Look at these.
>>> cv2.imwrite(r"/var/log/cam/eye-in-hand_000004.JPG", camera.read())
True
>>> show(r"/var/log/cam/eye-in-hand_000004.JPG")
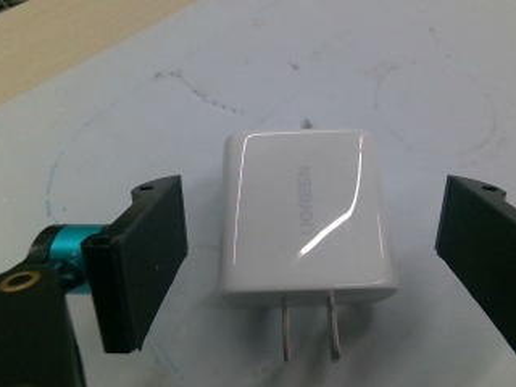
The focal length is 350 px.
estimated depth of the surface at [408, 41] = 16.2 cm
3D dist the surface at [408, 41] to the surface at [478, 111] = 4.8 cm
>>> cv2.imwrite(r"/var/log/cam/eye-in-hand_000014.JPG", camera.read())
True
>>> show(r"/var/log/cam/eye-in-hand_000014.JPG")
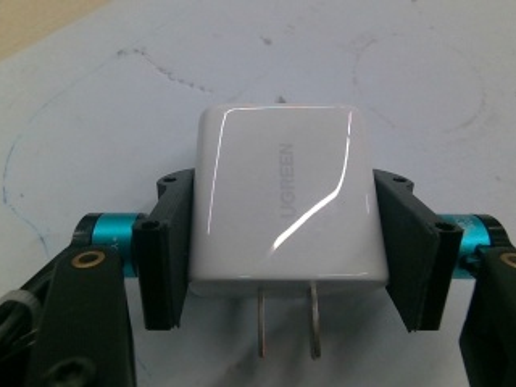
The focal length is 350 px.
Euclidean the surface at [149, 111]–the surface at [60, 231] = 5.0 cm
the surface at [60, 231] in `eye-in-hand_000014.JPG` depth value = 10.5 cm
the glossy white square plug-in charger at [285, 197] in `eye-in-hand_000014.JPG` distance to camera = 8.9 cm
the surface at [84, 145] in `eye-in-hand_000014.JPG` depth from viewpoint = 11.8 cm
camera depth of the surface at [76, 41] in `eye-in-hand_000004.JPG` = 17.0 cm
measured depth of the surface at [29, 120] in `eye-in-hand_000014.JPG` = 12.1 cm
